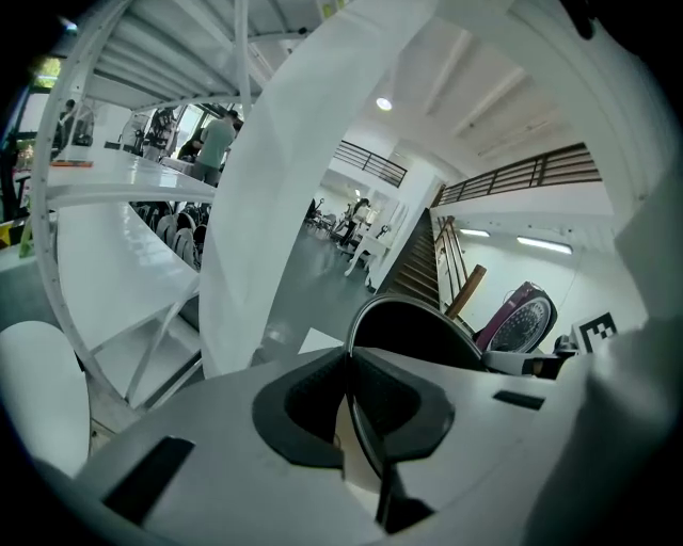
What is the direct line distance between the spot at (x=233, y=162) and the spot at (x=240, y=157)? Report lengths in mm.
27
For this image, determine the depth of the spot at (x=428, y=179). Report lengths in mm.
2145
Which is at less depth: the spot at (x=276, y=169) or the spot at (x=324, y=324)?
spot at (x=276, y=169)
Looking at this photo, what's the depth of the spot at (x=240, y=157)? Report lengths in mm.
337
Find out if the spot at (x=289, y=192) is farther than 600 mm from the camera
No
